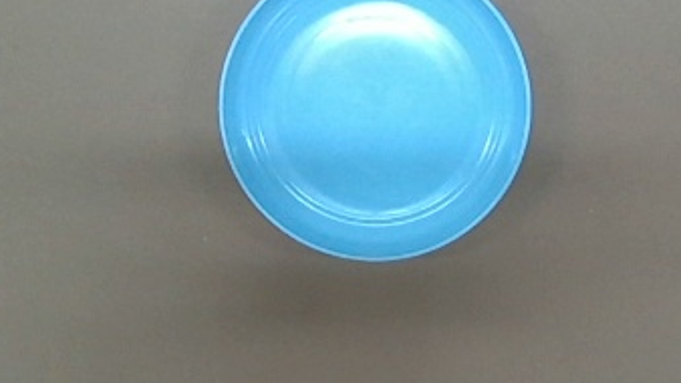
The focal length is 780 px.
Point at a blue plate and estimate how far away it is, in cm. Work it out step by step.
Position in the image: (377, 93)
Edges: (220, 105), (530, 105)
Apparent size = 530 - 220 = 310 px
Physical size ≈ 19.7 cm
Depth = focal length · physical size / apparent size = 780 · 19.7 / 310 = 49.6 cm
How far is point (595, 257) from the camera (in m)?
0.54
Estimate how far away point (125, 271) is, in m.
0.53
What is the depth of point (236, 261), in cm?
53.1
